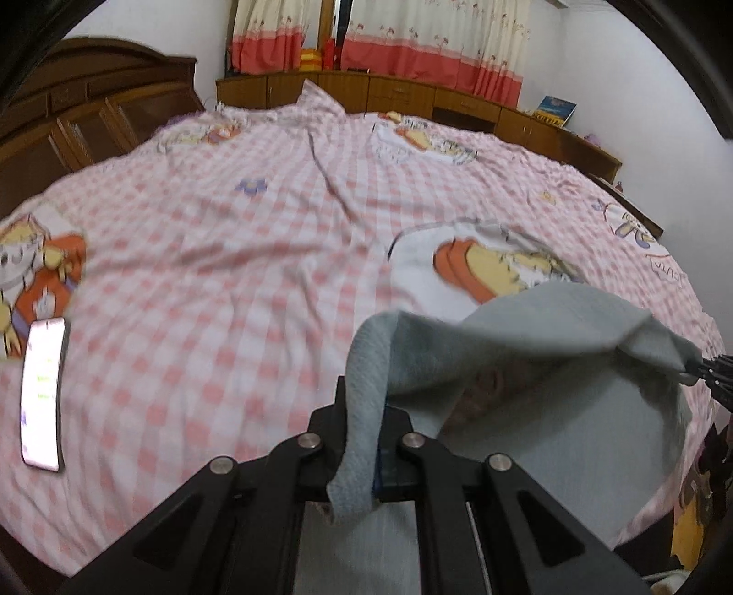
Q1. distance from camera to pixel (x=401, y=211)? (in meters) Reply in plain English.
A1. The camera is 0.410 m from pixel (x=401, y=211).

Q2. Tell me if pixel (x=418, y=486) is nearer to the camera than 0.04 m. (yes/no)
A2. no

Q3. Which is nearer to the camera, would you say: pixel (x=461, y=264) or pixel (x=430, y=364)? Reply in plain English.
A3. Pixel (x=430, y=364), by the look of it.

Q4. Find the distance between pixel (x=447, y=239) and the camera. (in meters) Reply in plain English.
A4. It's 0.368 m away.

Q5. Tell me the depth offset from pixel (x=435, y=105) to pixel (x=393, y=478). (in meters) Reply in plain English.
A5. That's about -1.620 m.

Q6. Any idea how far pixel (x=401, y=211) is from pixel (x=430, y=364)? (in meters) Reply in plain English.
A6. roughly 0.345 m

